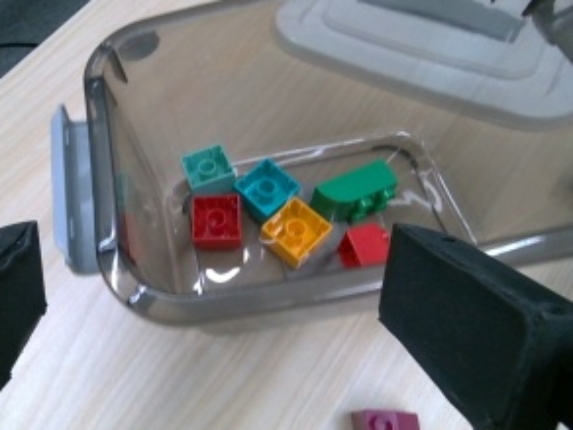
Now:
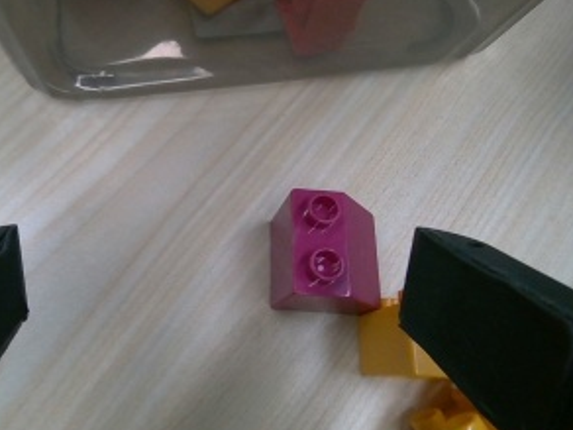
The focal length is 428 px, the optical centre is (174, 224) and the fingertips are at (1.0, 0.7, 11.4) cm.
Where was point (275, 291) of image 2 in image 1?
out of view
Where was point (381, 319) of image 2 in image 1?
out of view
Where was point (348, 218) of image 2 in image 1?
[399, 427]
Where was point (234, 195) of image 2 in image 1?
[326, 393]
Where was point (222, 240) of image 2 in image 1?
[323, 423]
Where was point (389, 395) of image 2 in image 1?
out of view
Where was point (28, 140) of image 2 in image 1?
[192, 361]
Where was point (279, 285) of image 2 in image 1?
out of view
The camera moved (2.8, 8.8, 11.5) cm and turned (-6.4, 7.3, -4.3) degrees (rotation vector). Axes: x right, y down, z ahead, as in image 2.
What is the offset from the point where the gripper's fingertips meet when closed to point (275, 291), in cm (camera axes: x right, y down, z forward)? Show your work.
In image 1: out of view, so can't triangulate
Depth by eye ≈ 13.8 cm
Right of the camera = (x - centre x) × depth / focal length = (275 - 174) × 13.8 / 428 = 3.3 cm
Down from the camera = (y - centre y) × depth / focal length = (291 - 224) × 13.8 / 428 = 2.2 cm
Offset = (right, down, depth) - fingertips = (3.3, 2.2, 13.8) - (1.0, 0.7, 11.4) = (2.3, 1.5, 2.4) cm
Between the fingers? no
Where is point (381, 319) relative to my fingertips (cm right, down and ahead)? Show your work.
In image 1: out of view, so can't triangulate
Depth by eye ≈ 12.5 cm
Right of the camera = (x - centre x) × depth / focal length = (381 - 174) × 12.5 / 428 = 6.0 cm
Down from the camera = (y - centre y) × depth / focal length = (319 - 224) × 12.5 / 428 = 2.8 cm
Offset = (right, down, depth) - fingertips = (6.0, 2.8, 12.5) - (1.0, 0.7, 11.4) = (5.0, 2.1, 1.1) cm
Between the fingers? no
